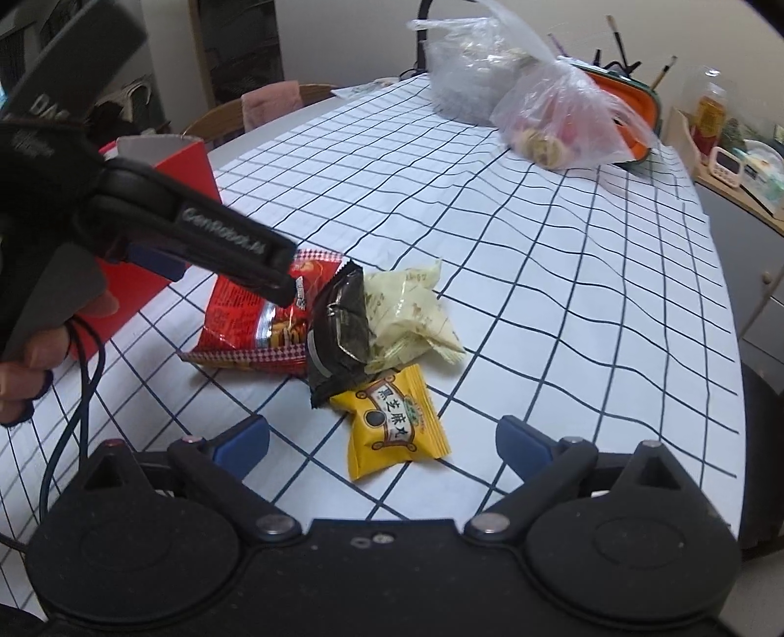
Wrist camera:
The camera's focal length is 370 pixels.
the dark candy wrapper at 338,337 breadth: 34 millimetres
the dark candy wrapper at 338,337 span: 71 millimetres
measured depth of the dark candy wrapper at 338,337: 190 millimetres
